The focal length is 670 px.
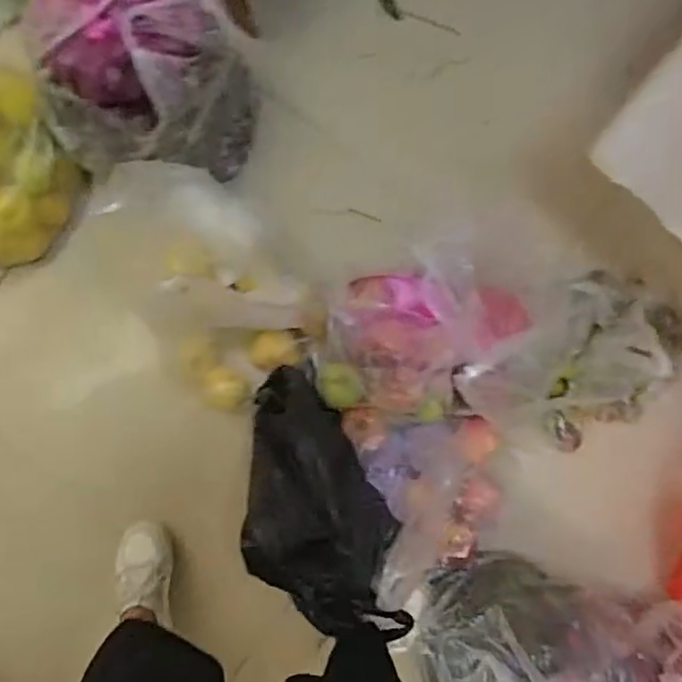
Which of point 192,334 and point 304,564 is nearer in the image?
point 304,564

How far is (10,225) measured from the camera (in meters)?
1.187

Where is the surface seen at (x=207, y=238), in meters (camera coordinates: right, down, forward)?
(-0.229, -0.168, 1.142)

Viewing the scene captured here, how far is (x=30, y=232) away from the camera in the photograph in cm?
120.3

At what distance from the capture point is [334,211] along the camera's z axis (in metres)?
1.286

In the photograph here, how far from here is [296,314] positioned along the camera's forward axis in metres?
1.145

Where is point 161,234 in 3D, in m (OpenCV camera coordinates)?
(-0.317, -0.183, 1.180)

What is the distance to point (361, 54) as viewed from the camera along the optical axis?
1.317 m

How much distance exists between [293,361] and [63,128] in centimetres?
54.2

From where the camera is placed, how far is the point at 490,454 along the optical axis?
3.691ft

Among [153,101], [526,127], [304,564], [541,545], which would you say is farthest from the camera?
[526,127]

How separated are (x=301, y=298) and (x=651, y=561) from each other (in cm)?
78.2

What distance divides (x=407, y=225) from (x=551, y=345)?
0.354 meters

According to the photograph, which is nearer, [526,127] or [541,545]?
[541,545]

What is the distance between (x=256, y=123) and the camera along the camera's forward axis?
1.267 m

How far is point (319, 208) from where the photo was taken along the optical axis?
1285 millimetres

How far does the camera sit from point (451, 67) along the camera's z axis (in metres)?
1.310

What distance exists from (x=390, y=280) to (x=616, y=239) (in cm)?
46.4

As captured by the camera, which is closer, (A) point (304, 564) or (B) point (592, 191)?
(A) point (304, 564)

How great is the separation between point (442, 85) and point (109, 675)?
114.1cm

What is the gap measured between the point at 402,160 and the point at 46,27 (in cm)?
63.3

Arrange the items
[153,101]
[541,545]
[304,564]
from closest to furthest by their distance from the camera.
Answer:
[304,564]
[153,101]
[541,545]

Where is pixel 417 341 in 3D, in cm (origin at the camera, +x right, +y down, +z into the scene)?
(11.3, 0.6, 104.1)
